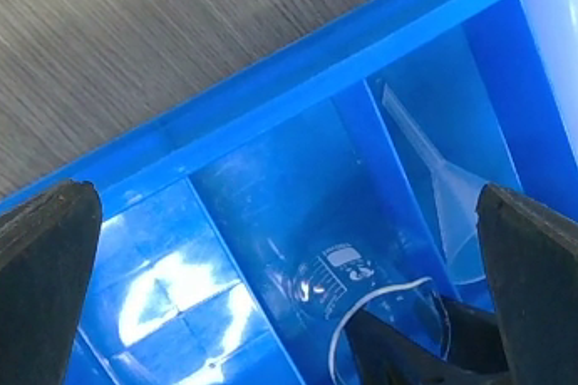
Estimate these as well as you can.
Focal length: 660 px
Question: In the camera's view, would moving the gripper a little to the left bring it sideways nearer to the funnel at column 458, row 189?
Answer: No

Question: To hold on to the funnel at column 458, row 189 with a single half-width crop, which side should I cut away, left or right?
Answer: Left

